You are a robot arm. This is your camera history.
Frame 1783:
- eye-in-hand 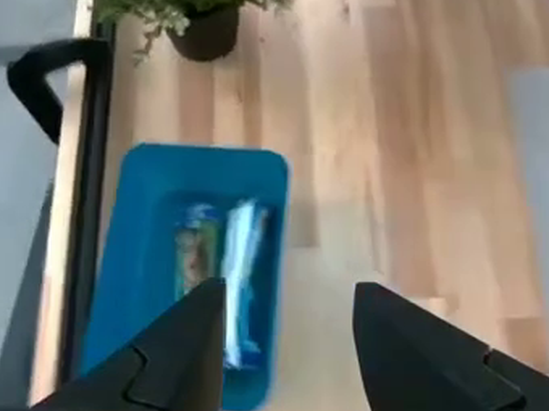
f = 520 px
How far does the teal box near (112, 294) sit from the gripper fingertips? About 300 millimetres
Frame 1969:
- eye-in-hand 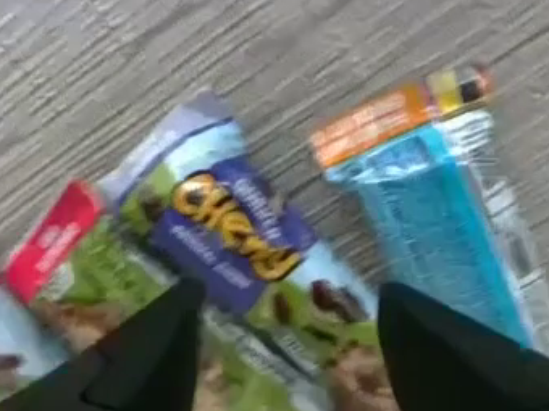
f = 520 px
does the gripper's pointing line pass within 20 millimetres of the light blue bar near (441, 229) No
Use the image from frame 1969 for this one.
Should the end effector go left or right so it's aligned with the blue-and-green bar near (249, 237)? Left
